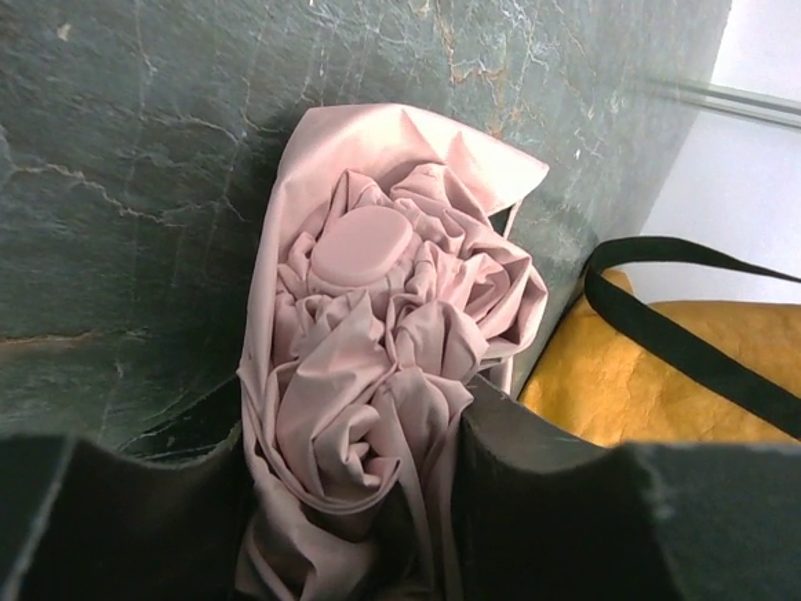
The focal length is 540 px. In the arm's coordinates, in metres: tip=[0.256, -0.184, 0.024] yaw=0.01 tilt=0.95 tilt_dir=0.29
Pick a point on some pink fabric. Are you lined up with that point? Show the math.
Pink fabric: at (355, 372)
Going straight down, the gripper lands at: (311, 317)
Offset right in the picture ≈ -0.037 m, after correcting for the viewing angle (in raw pixels, the point is right of the landing spot)
Offset up in the picture ≈ 0.037 m, after correcting for the viewing angle (in raw pixels, the point is below the landing spot)
Picture right, in the arm's axes = (cos(yaw), sin(yaw)) = (cos(0.01), sin(0.01)) = (1.000, 0.010)
Picture up, in the arm's axes = (-sin(yaw), cos(yaw)) = (-0.010, 1.000)
Move = offset right * picture right + offset up * picture up = -0.037 * (1.000, 0.010) + 0.037 * (-0.010, 1.000) = (-0.037, 0.037) m
Goal = tip + move = (0.256, -0.184) + (-0.037, 0.037) = (0.219, -0.147) m
Length of the move = sqrt((-0.037)^2 + 0.037^2) = 0.052 m
Lined up (within 0.02 m)? 0.052 >= 0.02, so no
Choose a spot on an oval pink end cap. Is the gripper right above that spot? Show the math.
Oval pink end cap: at (364, 243)
Going straight down, the gripper lands at: (311, 317)
Offset right in the picture ≈ -0.017 m, after correcting for the viewing angle (in raw pixels, the point is right of the landing spot)
Offset up in the picture ≈ 0.047 m
Picture right, in the arm's axes = (cos(yaw), sin(yaw)) = (cos(0.01), sin(0.01)) = (1.000, 0.010)
Picture up, in the arm's axes = (-sin(yaw), cos(yaw)) = (-0.010, 1.000)
Move = offset right * picture right + offset up * picture up = -0.017 * (1.000, 0.010) + 0.047 * (-0.010, 1.000) = (-0.017, 0.047) m
Goal = tip + move = (0.256, -0.184) + (-0.017, 0.047) = (0.239, -0.137) m
Length of the move = sqrt((-0.017)^2 + 0.047^2) = 0.050 m
Lined up (within 0.02 m)? 0.050 >= 0.02, so no
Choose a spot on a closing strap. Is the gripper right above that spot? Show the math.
Closing strap: at (627, 314)
Going straight down, the gripper lands at: (311, 317)
Offset right in the picture ≈ 0.324 m
Offset up in the picture ≈ -0.197 m
Picture right, in the arm's axes = (cos(yaw), sin(yaw)) = (cos(0.01), sin(0.01)) = (1.000, 0.010)
Picture up, in the arm's axes = (-sin(yaw), cos(yaw)) = (-0.010, 1.000)
Move = offset right * picture right + offset up * picture up = 0.324 * (1.000, 0.010) + (-0.197) * (-0.010, 1.000) = (0.326, -0.194) m
Goal = tip + move = (0.256, -0.184) + (0.326, -0.194) = (0.582, -0.378) m
Length of the move = sqrt(0.326^2 + (-0.194)^2) = 0.379 m
Lined up (within 0.02 m)? 0.379 >= 0.02, so no
